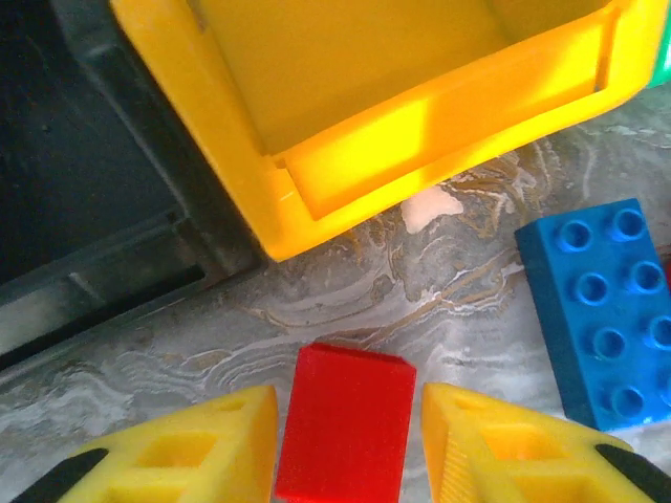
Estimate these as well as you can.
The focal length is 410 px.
> For moving the blue brick at column 602, row 299 to the yellow-orange bin at column 327, row 109, state the direction in the image: up or down.
up
> State which side of the image the blue brick at column 602, row 299 should be moved toward to align with the gripper.
left
> Looking at this image, is the blue brick at column 602, row 299 placed to the right or the left of the yellow-orange bin at column 327, row 109?
right
